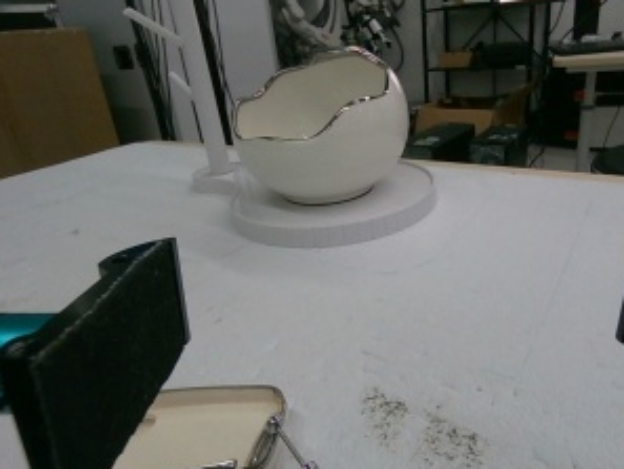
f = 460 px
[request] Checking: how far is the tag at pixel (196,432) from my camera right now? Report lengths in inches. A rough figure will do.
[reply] Somewhere near 7 in.
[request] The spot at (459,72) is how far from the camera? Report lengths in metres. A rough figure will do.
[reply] 2.89 m or so.
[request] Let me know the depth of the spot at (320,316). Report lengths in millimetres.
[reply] The camera is 235 mm from the spot at (320,316).
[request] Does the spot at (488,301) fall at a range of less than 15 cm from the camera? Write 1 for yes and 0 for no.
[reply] 0
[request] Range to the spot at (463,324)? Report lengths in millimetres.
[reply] Looks like 210 mm.
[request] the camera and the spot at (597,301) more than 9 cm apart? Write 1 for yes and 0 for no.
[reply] 1
